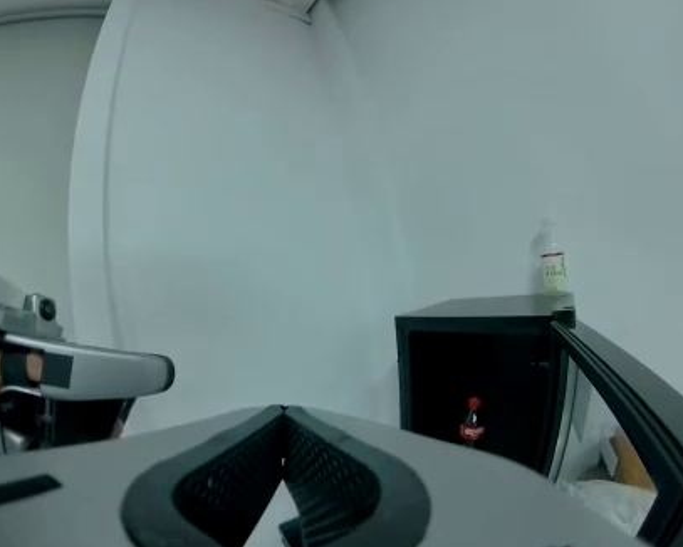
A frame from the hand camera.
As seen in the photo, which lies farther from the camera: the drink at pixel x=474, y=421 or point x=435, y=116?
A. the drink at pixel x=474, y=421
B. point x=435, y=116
B.
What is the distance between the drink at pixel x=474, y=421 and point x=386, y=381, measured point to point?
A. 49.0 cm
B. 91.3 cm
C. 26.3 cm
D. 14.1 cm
A.
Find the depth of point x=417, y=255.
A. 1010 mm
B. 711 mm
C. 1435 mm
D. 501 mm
A.
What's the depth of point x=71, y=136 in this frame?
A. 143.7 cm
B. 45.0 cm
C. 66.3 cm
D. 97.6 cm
B.
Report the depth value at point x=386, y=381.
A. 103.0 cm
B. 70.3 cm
A.
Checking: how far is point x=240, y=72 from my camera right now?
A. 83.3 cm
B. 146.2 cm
A.
